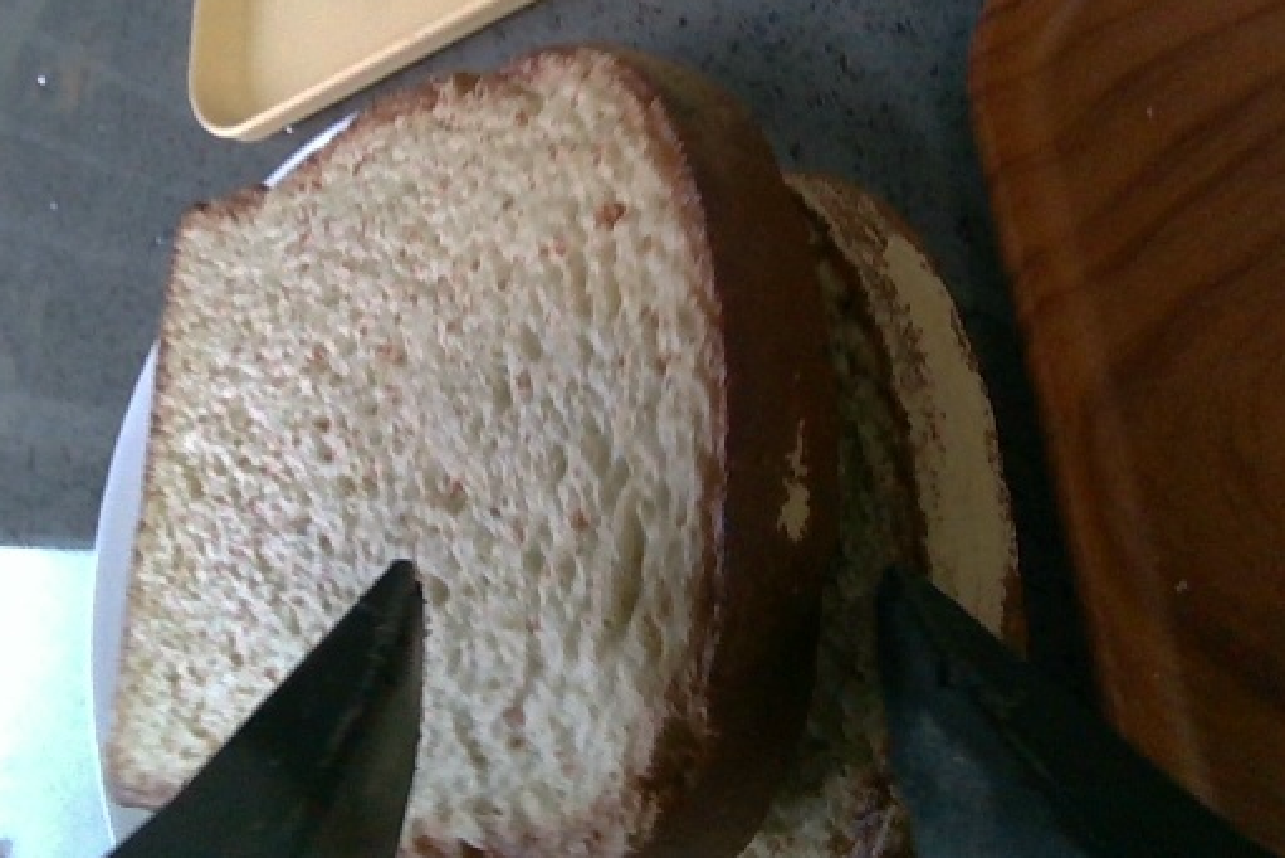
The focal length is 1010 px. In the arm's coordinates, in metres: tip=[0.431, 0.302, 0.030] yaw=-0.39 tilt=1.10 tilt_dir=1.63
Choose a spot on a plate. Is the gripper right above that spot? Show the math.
Plate: pixel (1170, 54)
Where the gripper would land: (644, 591)
Gap right in the picture ≈ 0.051 m
Gap up in the picture ≈ 0.083 m
Picture right, in the arm's axes = (cos(yaw), sin(yaw)) = (cos(-0.39), sin(-0.39)) = (0.925, -0.380)
Picture up, in the arm's axes = (-sin(yaw), cos(yaw)) = (0.380, 0.925)
Move = gap right × picture right + gap up × picture up = 0.051 × (0.925, -0.380) + 0.083 × (0.380, 0.925) = (0.079, 0.057) m
New position = tip + move = (0.431, 0.302) + (0.079, 0.057) = (0.510, 0.359) m
Distance to move = √(0.079² + 0.057²) = 0.097 m
Lined up (within 0.02 m)? 0.097 ≥ 0.02, so no
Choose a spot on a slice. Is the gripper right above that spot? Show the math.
Slice: pixel (489, 353)
Where the gripper would land: (644, 591)
Gap right in the picture ≈ -0.021 m
Gap up in the picture ≈ 0.031 m
Picture right, in the arm's axes = (cos(yaw), sin(yaw)) = (cos(-0.39), sin(-0.39)) = (0.925, -0.380)
Picture up, in the arm's axes = (-sin(yaw), cos(yaw)) = (0.380, 0.925)
Move = gap right × picture right + gap up × picture up = -0.021 × (0.925, -0.380) + 0.031 × (0.380, 0.925) = (-0.008, 0.037) m
New position = tip + move = (0.431, 0.302) + (-0.008, 0.037) = (0.423, 0.339) m
Distance to move = √((-0.008)² + 0.037²) = 0.038 m
Lined up (within 0.02 m)? 0.038 ≥ 0.02, so no
